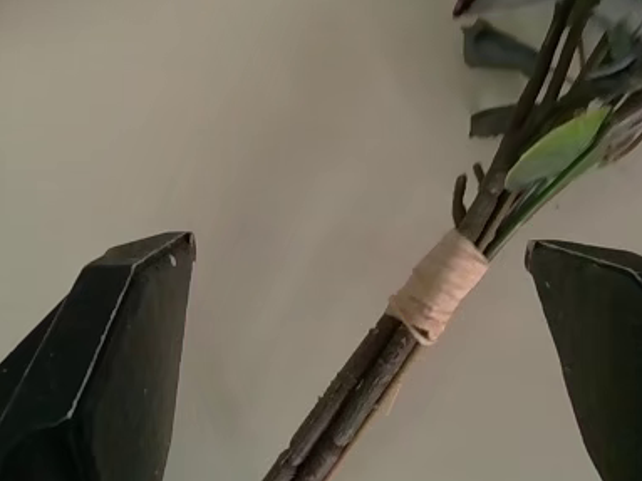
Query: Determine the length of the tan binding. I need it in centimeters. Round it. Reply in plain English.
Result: Maybe 2 centimeters.
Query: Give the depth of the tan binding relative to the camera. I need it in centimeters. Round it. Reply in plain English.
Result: Roughly 14 centimeters.
